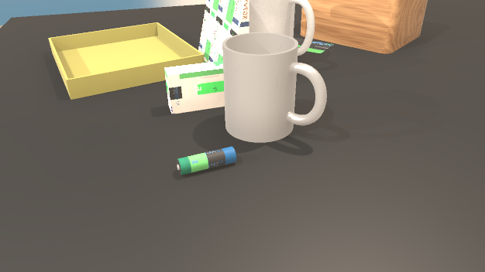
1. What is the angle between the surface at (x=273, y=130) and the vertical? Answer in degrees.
0°
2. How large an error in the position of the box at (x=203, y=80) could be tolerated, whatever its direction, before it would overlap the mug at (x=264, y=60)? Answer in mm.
19 mm
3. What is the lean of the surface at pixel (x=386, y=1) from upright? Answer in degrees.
0°
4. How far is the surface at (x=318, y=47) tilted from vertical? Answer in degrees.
90°
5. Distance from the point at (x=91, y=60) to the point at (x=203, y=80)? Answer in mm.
244 mm
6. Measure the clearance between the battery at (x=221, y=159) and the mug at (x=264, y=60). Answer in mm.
31 mm
